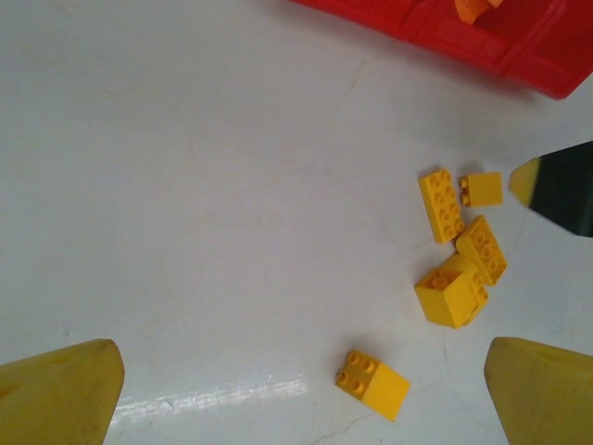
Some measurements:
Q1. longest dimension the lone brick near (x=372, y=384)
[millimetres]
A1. Roughly 49 millimetres.

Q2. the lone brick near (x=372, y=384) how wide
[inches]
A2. Roughly 1.2 inches.

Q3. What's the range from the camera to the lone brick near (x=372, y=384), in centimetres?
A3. Roughly 25.7 centimetres.

